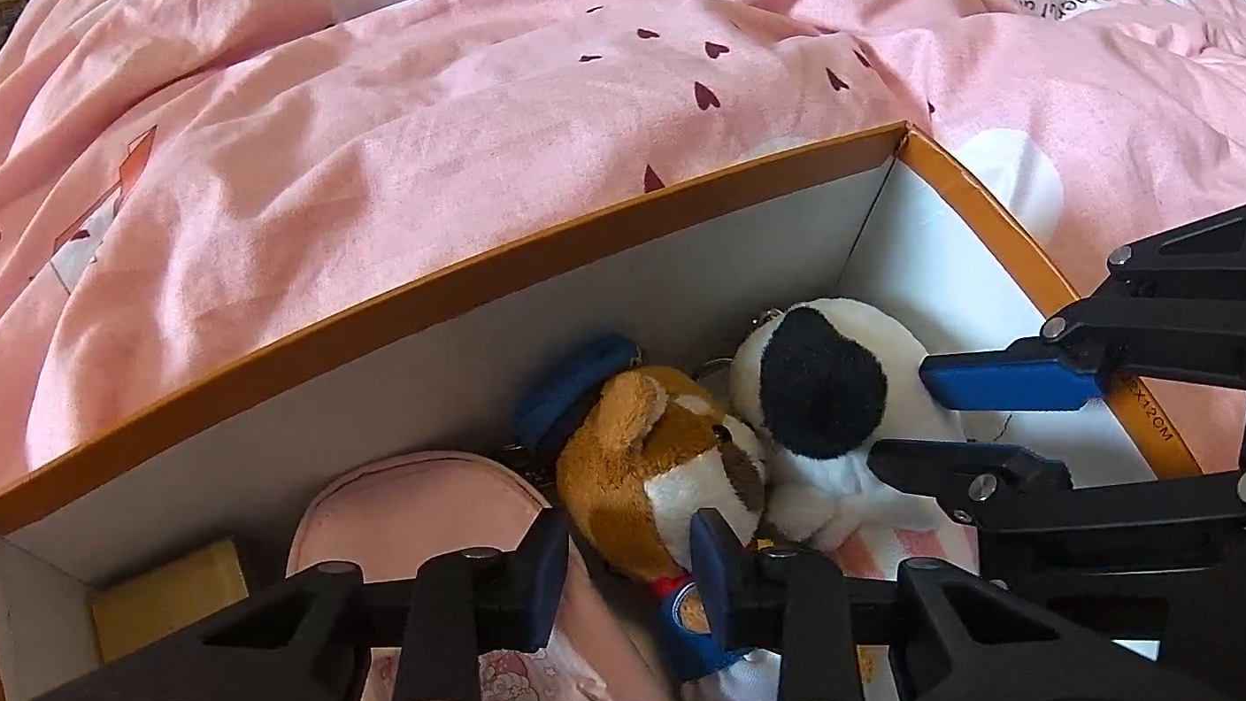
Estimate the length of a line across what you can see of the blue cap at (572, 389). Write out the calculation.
Actual size ≈ 4.2 cm
Edges: (524, 445), (621, 335)
Size in pixels = √((621 − 524)² + (445 − 335)²) = 147 px
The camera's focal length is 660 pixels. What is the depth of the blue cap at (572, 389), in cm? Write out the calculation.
Depth = focal length × actual size ÷ size in pixels = 660 × 4.2 ÷ 147 = 18.9 cm
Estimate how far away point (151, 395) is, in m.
0.212
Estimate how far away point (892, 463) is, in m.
0.158
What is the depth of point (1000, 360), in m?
0.153
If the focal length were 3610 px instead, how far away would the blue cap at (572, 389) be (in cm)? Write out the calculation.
Depth = focal length × actual size ÷ size in pixels = 3610 × 4.2 ÷ 147 = 103.1 cm
